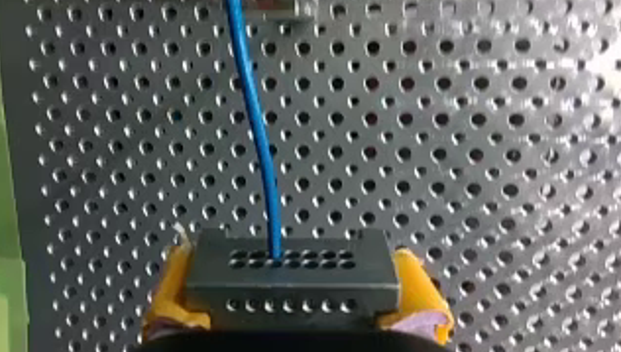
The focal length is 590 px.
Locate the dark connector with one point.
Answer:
[291,272]

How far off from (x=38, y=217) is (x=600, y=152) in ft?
1.143

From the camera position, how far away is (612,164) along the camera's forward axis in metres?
0.338

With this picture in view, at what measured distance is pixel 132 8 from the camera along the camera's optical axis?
35.3 cm

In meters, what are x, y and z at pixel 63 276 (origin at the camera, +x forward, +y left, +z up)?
(0.395, 0.168, -0.068)

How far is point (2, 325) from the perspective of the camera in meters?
0.410

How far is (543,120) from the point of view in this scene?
338 mm

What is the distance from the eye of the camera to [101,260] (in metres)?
0.390

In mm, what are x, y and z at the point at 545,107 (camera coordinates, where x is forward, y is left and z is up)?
(336, -130, 38)

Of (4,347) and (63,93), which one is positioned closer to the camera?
(63,93)

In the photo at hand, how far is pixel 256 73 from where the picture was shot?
350 millimetres

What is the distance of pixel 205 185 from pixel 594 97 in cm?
22.9

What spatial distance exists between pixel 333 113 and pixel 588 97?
13.9 centimetres

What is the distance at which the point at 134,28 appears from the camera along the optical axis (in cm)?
35.4

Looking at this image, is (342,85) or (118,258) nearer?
(342,85)

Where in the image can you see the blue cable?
(248, 99)

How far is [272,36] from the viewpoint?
1.132 feet

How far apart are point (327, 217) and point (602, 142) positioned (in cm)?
15.9
